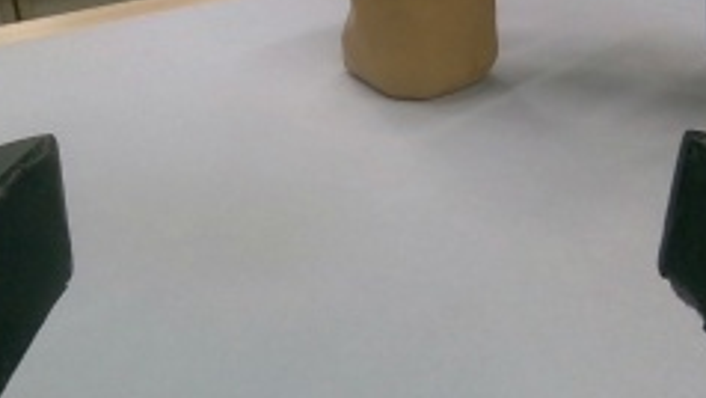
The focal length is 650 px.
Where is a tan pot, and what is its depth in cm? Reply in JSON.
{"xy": [419, 31], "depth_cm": 31.8}
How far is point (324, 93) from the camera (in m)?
0.346
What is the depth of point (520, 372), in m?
0.186
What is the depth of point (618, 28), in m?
0.436
